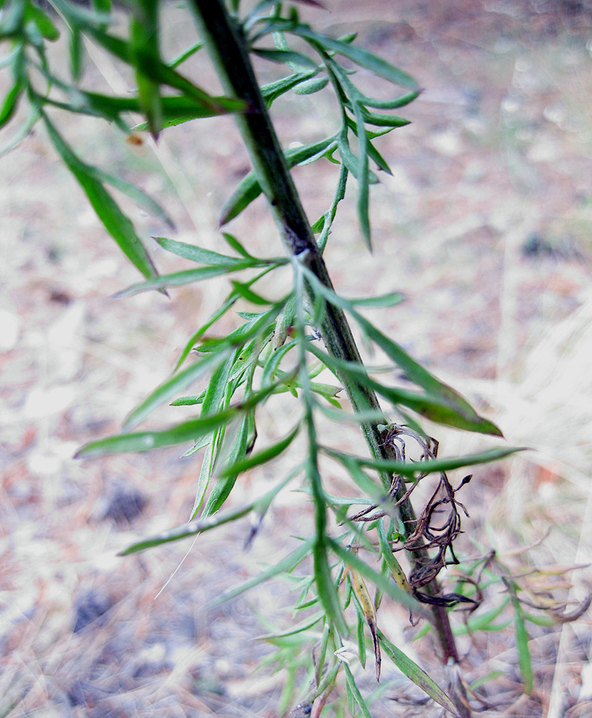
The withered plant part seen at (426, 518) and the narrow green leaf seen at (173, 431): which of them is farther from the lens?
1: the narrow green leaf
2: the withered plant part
2: the withered plant part
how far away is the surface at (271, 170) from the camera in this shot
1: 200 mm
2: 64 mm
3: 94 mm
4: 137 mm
4: 137 mm
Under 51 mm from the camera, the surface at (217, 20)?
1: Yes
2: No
2: No
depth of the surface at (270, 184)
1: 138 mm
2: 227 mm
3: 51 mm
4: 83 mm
1: 138 mm
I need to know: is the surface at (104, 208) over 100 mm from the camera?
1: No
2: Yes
2: Yes
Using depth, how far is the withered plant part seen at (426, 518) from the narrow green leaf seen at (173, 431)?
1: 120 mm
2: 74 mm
2: 74 mm
